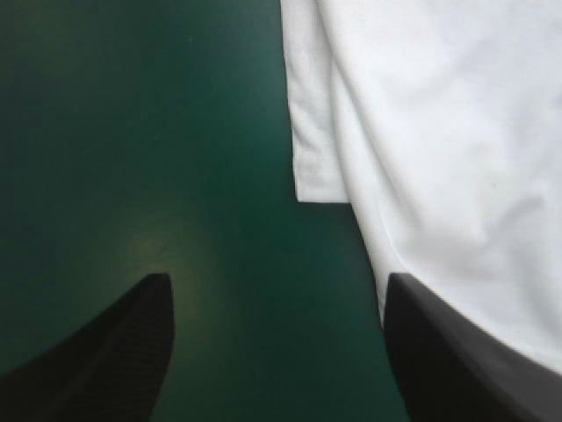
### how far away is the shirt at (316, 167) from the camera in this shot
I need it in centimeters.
The camera is 24.1 centimeters from the shirt at (316, 167).

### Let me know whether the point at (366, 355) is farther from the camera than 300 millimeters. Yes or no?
No.

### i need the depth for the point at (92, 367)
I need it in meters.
0.074 meters from the camera.

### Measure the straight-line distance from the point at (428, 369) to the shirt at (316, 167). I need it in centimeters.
Somewhere around 15.8 centimeters.

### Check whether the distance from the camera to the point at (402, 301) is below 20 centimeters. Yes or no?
Yes.

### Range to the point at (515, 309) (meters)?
0.246 meters.

